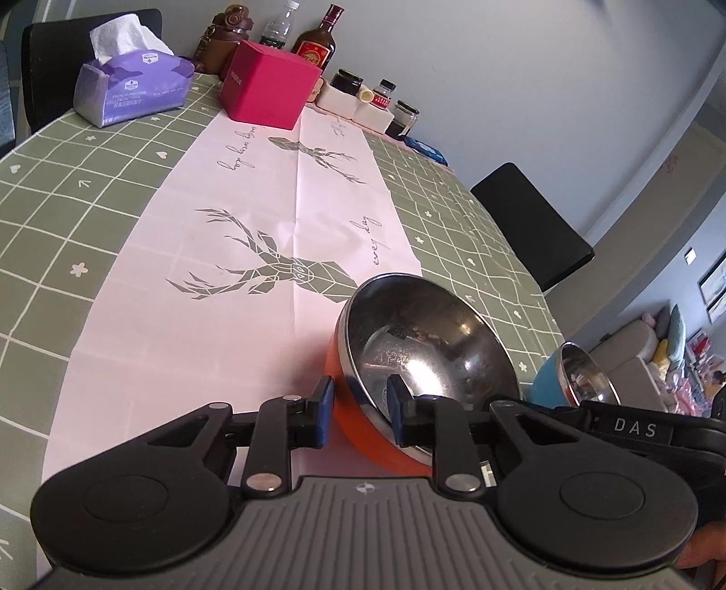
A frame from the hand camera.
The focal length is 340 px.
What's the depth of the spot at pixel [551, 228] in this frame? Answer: 610 mm.
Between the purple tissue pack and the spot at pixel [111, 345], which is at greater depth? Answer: The purple tissue pack.
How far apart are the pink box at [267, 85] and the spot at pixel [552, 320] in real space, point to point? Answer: 576 mm.
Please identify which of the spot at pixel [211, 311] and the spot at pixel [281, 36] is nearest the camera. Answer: The spot at pixel [211, 311].
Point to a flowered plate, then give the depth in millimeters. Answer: Not in view.
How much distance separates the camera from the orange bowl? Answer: 231 mm.
